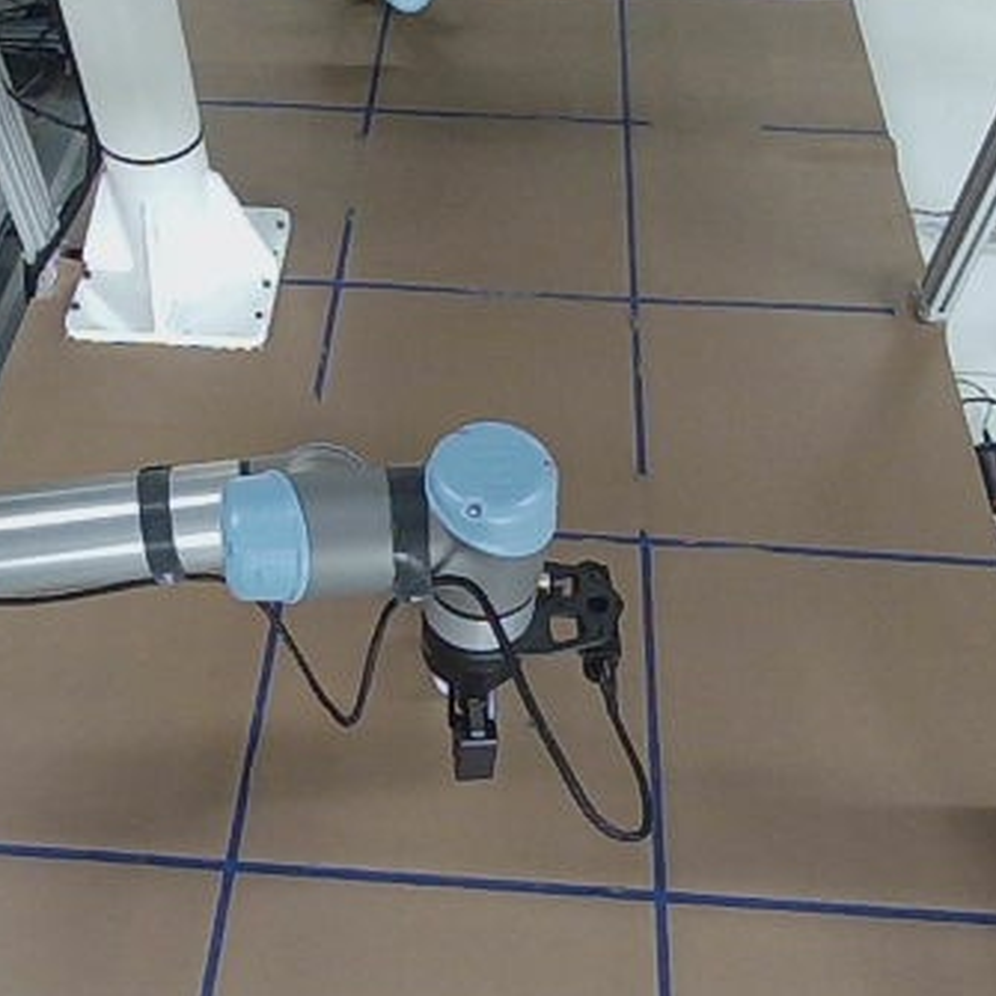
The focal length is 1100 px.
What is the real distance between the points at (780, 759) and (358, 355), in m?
0.712
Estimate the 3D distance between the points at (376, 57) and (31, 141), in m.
0.690
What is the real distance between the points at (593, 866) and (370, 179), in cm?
106.8
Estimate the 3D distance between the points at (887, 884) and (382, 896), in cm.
46.8
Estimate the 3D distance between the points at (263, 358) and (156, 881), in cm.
67.7
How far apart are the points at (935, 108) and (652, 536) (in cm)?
117.8
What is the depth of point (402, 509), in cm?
62.2
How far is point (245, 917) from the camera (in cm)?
99.8
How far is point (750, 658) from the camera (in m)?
1.155
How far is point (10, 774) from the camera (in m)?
1.078
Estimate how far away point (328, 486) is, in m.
0.628
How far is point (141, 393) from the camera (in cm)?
136.9
